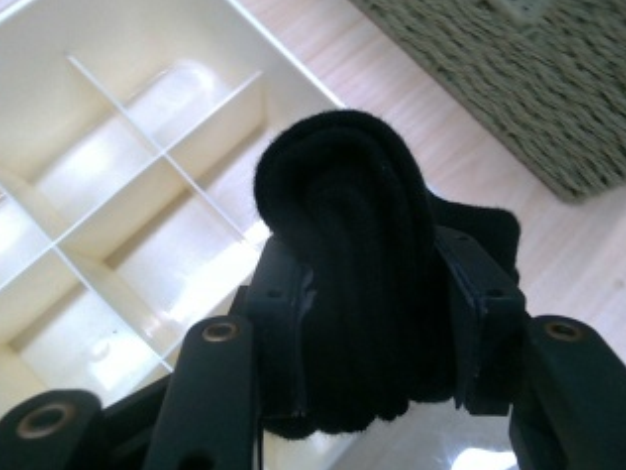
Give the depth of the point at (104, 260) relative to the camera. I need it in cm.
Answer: 21.8 cm
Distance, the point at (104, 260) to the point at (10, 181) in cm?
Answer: 5.4 cm
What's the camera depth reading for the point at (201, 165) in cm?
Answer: 22.2 cm
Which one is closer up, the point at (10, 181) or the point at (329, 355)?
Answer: The point at (329, 355)
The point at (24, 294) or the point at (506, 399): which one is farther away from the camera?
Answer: The point at (24, 294)
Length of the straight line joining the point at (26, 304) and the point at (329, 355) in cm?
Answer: 17.0 cm
